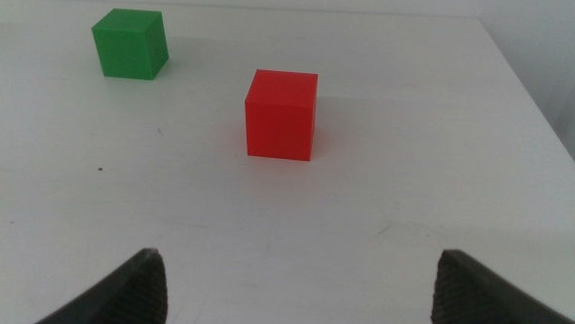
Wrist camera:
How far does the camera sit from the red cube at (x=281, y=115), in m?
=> 0.329 m
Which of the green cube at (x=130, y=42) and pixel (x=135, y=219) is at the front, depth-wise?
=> pixel (x=135, y=219)
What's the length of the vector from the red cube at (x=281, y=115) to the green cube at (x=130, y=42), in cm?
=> 18.9 cm
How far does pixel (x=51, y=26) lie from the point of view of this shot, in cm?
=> 53.2 cm
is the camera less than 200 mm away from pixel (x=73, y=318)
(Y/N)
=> Y
